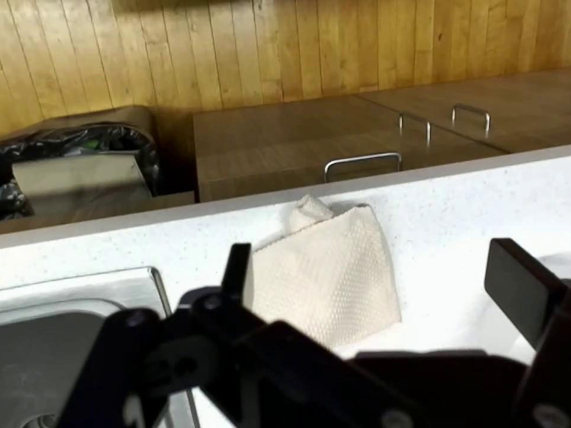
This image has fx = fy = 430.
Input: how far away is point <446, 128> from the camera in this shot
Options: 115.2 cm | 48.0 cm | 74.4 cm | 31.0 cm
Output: 74.4 cm
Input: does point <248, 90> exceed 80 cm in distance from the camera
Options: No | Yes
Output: Yes
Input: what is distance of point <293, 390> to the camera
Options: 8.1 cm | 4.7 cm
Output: 8.1 cm
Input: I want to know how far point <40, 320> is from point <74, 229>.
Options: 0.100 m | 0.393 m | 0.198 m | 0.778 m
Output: 0.100 m
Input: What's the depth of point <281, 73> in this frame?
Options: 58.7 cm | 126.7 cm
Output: 126.7 cm
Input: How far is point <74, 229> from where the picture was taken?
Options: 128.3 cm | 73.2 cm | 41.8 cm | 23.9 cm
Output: 41.8 cm
